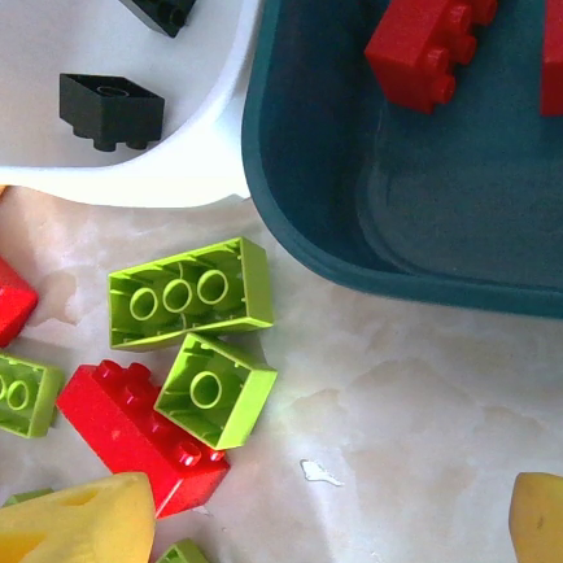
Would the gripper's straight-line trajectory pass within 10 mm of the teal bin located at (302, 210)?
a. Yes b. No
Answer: b
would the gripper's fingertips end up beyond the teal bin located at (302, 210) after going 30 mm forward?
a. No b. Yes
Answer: a
